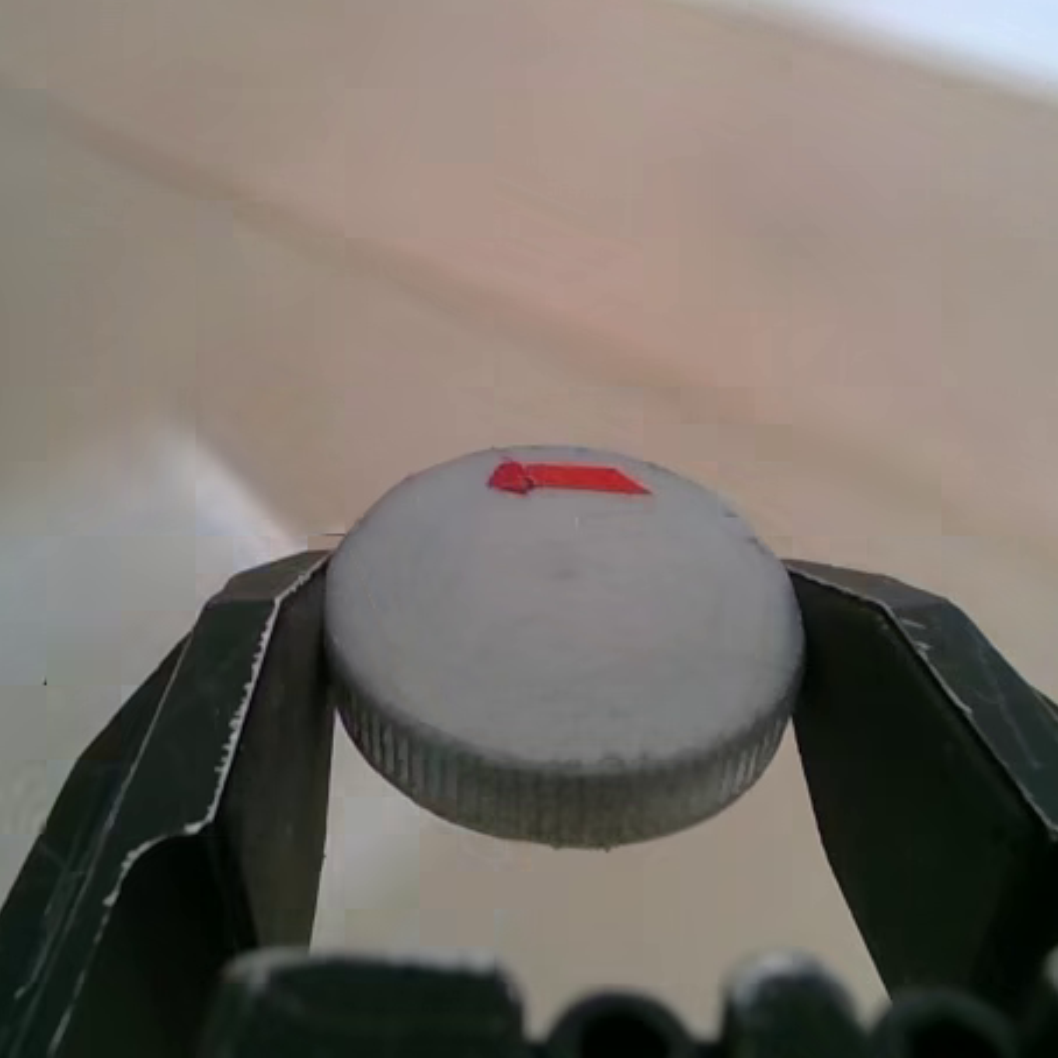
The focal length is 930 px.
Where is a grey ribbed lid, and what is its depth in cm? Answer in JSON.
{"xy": [569, 639], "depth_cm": 8.3}
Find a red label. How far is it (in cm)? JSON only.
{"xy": [518, 476], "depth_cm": 10.4}
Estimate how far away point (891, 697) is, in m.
0.073
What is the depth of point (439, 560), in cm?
9.2
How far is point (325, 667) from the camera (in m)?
0.090
